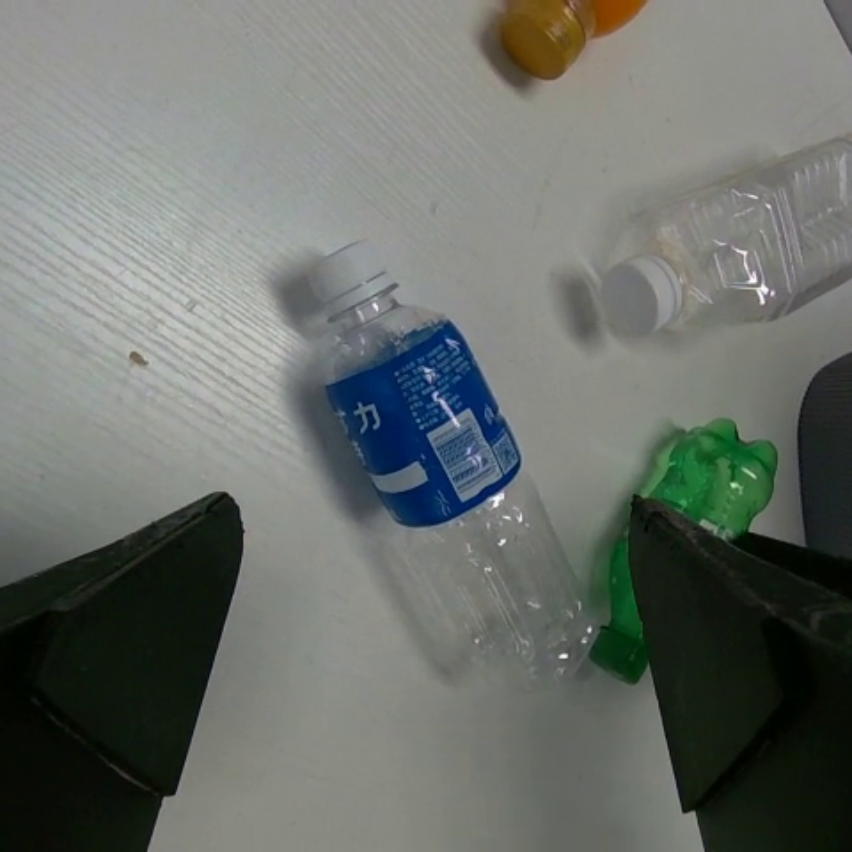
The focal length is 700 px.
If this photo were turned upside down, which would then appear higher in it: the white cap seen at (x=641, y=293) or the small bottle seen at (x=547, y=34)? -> The white cap
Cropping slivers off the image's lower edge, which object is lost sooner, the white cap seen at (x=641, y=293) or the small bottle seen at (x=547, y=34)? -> The white cap
